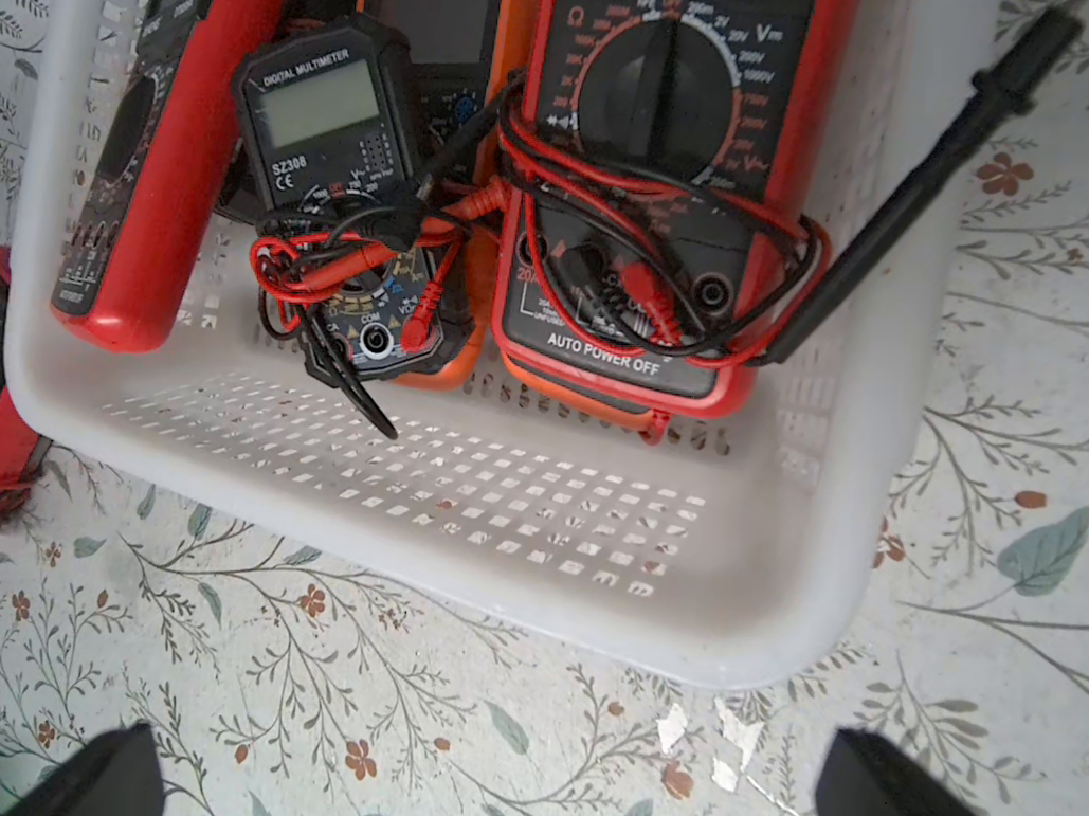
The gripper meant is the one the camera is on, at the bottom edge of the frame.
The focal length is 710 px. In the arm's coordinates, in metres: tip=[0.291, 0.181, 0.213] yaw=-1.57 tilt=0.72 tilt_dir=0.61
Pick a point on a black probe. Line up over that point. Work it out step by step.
Black probe: at (930, 171)
Going straight down, the gripper lands at: (682, 612)
Error right in the picture ≈ 0.060 m
Error up in the picture ≈ 0.095 m
Picture right, in the arm's axes = (cos(yaw), sin(yaw)) = (cos(-1.57), sin(-1.57)) = (0.001, -1.000)
Picture up, in the arm's axes = (-sin(yaw), cos(yaw)) = (1.000, 0.001)
Move = error right · picture right + error up · picture up = 0.060 · (0.001, -1.000) + 0.095 · (1.000, 0.001) = (0.095, -0.060) m
Target = tip + move = (0.291, 0.181) + (0.095, -0.060) = (0.386, 0.121) m
Distance to move = √(0.095² + (-0.060)²) = 0.112 m
Already lined up (within 0.02 m)? 0.112 ≥ 0.02, so no
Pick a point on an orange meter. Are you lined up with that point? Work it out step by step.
Orange meter: at (446, 17)
Going straight down, the gripper lands at: (682, 612)
Error right in the picture ≈ -0.106 m
Error up in the picture ≈ 0.211 m
Picture right, in the arm's axes = (cos(yaw), sin(yaw)) = (cos(-1.57), sin(-1.57)) = (0.001, -1.000)
Picture up, in the arm's axes = (-sin(yaw), cos(yaw)) = (1.000, 0.001)
Move = error right · picture right + error up · picture up = -0.106 · (0.001, -1.000) + 0.211 · (1.000, 0.001) = (0.211, 0.106) m
Target = tip + move = (0.291, 0.181) + (0.211, 0.106) = (0.502, 0.287) m
Distance to move = √(0.211² + 0.106²) = 0.236 m
Lined up (within 0.02 m)? 0.236 ≥ 0.02, so no
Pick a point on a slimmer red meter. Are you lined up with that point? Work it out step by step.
Slimmer red meter: at (162, 125)
Going straight down, the gripper lands at: (682, 612)
Error right in the picture ≈ -0.196 m
Error up in the picture ≈ 0.158 m
Picture right, in the arm's axes = (cos(yaw), sin(yaw)) = (cos(-1.57), sin(-1.57)) = (0.001, -1.000)
Picture up, in the arm's axes = (-sin(yaw), cos(yaw)) = (1.000, 0.001)
Move = error right · picture right + error up · picture up = -0.196 · (0.001, -1.000) + 0.158 · (1.000, 0.001) = (0.158, 0.196) m
Target = tip + move = (0.291, 0.181) + (0.158, 0.196) = (0.449, 0.377) m
Distance to move = √(0.158² + 0.196²) = 0.252 m
Lined up (within 0.02 m)? 0.252 ≥ 0.02, so no
